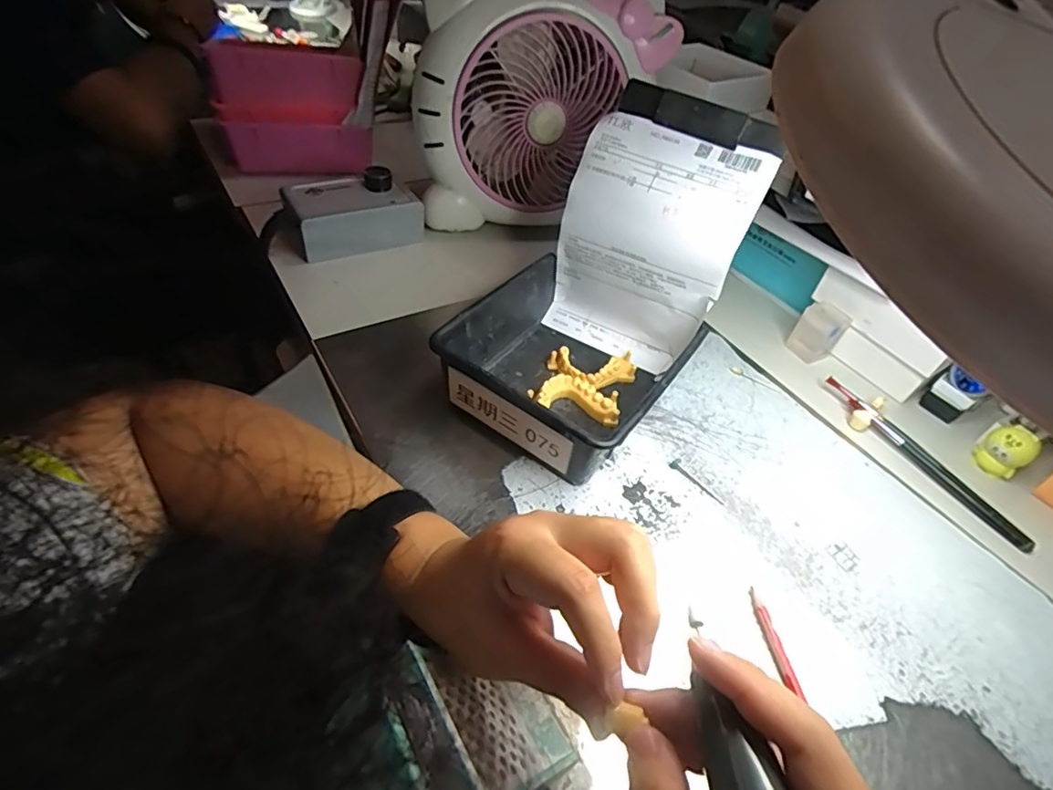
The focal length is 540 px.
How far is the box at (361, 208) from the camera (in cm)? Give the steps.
Edge pixels: (294, 228), (419, 200)
Physical size across the view: about 13.8 cm
Size in the image = sqrt((419 - 294)^2 + (228 - 200)^2) = 128 px
Depth = focal length * physical size / size in the image = 540 * 13.8 / 128 = 58.2 cm
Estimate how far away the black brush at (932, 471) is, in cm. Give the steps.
Edge pixels: (822, 382), (1034, 546)
Physical size across the view: about 22.8 cm
Size in the image = sqrt((1034 - 822)^2 + (546 - 382)^2) = 268 px
Depth = focal length * physical size / size in the image = 540 * 22.8 / 268 = 45.9 cm
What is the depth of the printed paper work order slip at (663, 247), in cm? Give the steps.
Edge pixels: (706, 102), (595, 349)
Physical size across the view: about 23.5 cm
Size in the image = sqrt((706 - 595)^2 + (349 - 102)^2) = 271 px
Depth = focal length * physical size / size in the image = 540 * 23.5 / 271 = 46.8 cm
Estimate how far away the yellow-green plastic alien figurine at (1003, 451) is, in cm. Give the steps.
Edge pixels: (984, 472), (1028, 428)
Physical size across the view: about 5.2 cm
Size in the image = sqrt((1028 - 984)^2 + (472 - 428)^2) = 62 px
Depth = focal length * physical size / size in the image = 540 * 5.2 / 62 = 45.3 cm
